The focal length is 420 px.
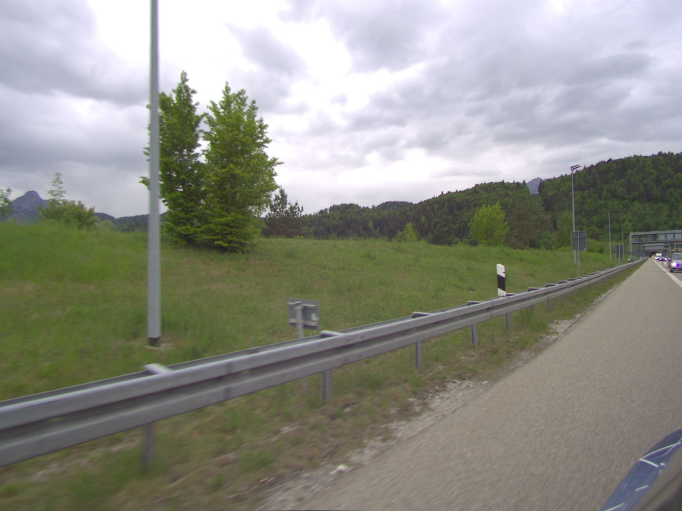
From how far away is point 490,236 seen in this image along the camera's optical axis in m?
57.3

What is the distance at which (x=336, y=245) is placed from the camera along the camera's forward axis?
2092 cm

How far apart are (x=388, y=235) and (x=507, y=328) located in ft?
64.5

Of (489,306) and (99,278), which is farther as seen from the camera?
(99,278)

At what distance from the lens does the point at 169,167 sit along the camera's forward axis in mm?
13974

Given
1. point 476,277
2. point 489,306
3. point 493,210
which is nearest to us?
point 489,306

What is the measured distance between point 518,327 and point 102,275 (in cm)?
938

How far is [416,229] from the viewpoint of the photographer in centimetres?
3988

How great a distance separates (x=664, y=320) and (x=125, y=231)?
643 inches

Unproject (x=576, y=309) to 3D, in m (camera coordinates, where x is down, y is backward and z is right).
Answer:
(1.40, -11.83, 6.29)

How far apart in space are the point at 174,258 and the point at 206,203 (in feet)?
10.8

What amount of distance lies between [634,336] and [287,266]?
977 cm

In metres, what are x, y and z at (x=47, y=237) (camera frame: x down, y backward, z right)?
(-0.52, -12.20, -8.84)

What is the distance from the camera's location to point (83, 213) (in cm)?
1669

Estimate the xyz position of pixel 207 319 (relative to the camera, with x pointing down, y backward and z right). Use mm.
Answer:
(1171, -7880, -2529)

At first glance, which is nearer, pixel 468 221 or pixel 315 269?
pixel 315 269

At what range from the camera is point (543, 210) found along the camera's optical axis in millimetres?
62075

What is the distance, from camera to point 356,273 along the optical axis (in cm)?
1574

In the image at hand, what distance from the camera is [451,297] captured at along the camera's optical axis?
47.8 feet

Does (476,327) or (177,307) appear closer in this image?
(177,307)

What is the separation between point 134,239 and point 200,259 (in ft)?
9.19

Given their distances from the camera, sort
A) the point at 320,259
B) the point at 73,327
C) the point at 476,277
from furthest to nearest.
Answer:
the point at 476,277, the point at 320,259, the point at 73,327

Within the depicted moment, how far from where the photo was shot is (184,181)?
14.6 metres
